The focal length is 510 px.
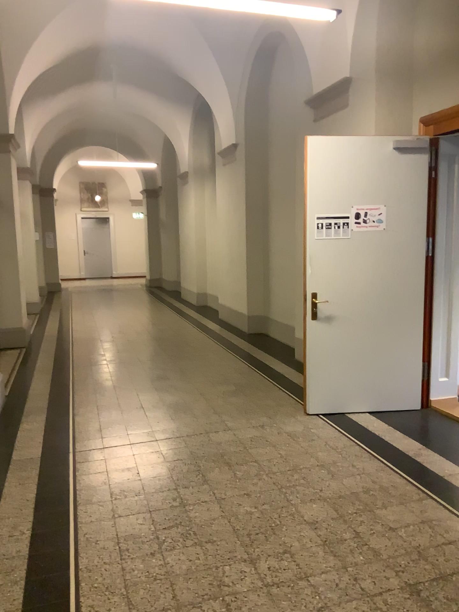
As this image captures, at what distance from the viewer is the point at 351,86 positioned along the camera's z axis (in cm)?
483

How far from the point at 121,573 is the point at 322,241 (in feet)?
9.46

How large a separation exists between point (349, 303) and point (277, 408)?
1145 millimetres

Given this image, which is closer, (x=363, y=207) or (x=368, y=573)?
(x=368, y=573)

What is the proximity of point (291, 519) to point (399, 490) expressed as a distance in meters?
0.74

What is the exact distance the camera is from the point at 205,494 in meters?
3.07

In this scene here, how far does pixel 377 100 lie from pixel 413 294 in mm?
1781

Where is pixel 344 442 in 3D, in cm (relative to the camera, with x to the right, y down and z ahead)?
(87, 107, 380)

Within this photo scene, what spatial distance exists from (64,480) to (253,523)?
1.30 m

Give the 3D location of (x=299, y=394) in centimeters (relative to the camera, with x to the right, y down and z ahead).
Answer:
(68, 92, 489)

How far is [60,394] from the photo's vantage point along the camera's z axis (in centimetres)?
497

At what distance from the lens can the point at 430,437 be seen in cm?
383

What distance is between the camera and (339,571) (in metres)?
2.37

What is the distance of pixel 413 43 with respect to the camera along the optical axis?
436cm

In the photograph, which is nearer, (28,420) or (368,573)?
(368,573)

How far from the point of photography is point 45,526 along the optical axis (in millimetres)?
2764

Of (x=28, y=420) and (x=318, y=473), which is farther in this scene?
(x=28, y=420)

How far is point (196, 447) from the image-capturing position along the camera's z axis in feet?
12.4

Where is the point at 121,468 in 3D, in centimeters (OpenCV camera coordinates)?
(-72, 114, 343)

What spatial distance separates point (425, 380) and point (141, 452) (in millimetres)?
2552

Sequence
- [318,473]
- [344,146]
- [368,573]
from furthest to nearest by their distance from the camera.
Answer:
[344,146] → [318,473] → [368,573]

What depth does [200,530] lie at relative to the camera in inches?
106

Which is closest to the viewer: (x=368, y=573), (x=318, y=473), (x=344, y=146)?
(x=368, y=573)
